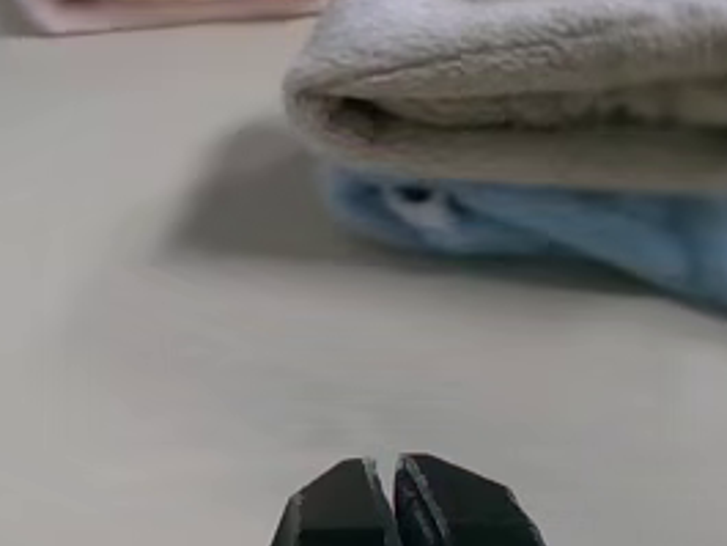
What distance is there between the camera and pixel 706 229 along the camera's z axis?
31.2 cm

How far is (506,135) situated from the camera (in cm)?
30.8

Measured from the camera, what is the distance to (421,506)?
8.0 centimetres

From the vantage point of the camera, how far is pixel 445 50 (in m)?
0.29

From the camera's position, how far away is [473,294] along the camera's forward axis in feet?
1.04

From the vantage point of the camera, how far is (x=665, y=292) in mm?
324

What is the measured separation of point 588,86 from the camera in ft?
0.96

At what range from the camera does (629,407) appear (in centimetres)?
27.2

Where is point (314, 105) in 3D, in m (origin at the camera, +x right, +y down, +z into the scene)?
(-0.014, -0.046, 0.309)

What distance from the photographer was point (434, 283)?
321mm

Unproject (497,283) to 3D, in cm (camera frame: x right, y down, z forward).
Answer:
(3.9, 0.4, 32.3)

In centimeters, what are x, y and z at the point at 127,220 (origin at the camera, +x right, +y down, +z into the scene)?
(-7.6, -1.6, 34.8)

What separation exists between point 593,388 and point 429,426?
0.05 m
